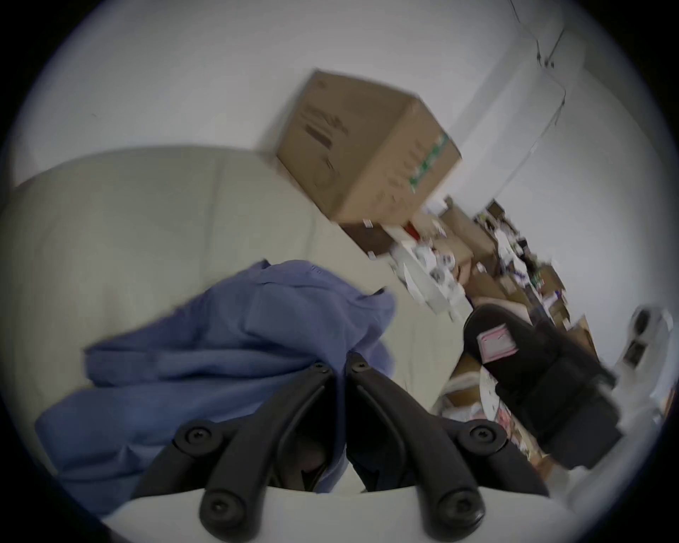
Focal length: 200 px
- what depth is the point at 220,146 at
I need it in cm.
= 69.2
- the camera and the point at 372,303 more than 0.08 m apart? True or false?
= True
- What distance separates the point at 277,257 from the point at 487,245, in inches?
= 58.3
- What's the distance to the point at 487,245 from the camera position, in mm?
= 1227
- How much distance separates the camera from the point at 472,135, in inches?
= 58.7
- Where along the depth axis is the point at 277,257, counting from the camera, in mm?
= 429
